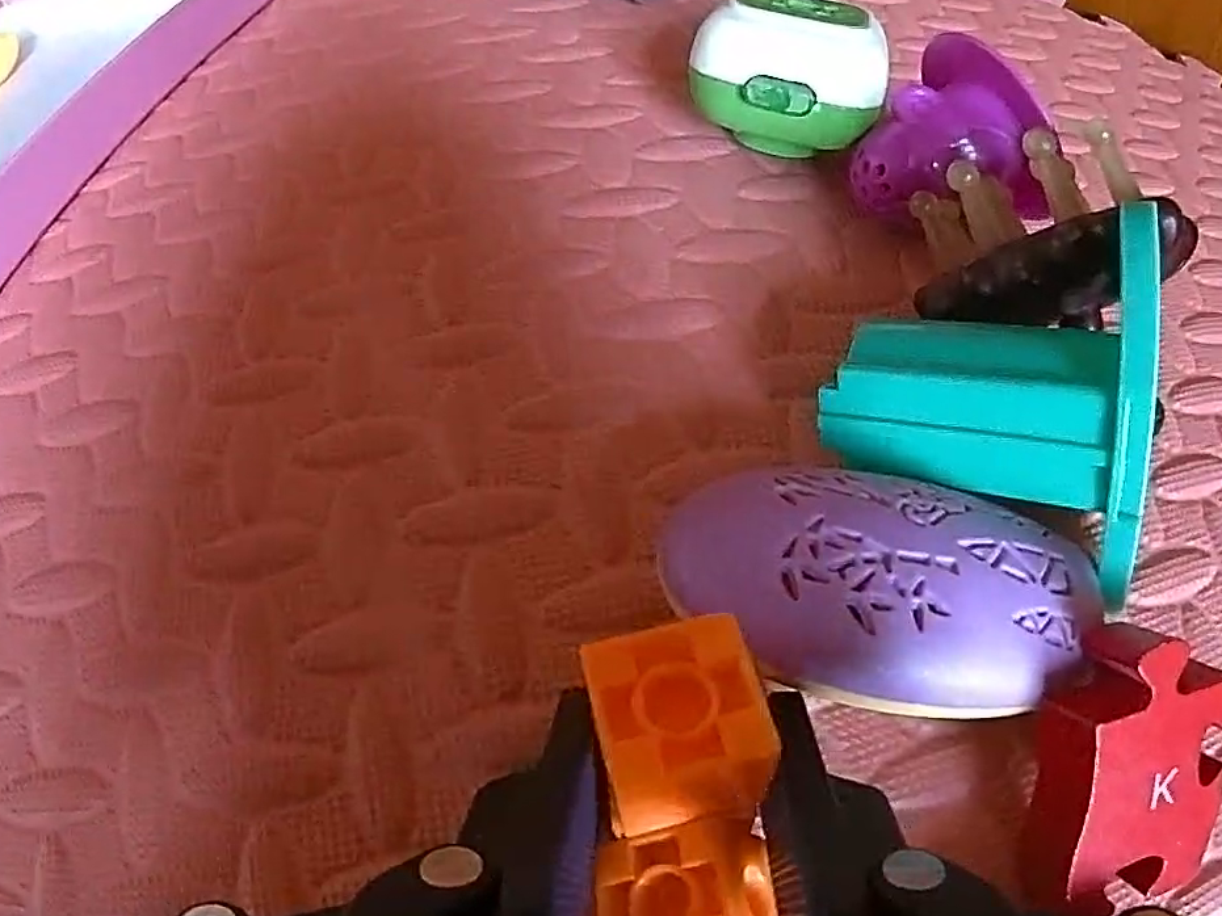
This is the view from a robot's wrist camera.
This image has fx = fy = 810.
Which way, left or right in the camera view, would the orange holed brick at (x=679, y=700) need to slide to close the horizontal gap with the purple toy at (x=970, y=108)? right
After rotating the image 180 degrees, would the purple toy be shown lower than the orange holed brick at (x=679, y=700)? yes
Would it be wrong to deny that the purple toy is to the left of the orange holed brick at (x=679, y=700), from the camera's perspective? no
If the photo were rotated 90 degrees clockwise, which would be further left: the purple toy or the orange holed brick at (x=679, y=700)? the orange holed brick
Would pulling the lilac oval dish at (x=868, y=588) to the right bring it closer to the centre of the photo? no
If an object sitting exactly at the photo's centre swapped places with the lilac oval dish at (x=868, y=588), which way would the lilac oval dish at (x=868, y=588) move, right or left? left
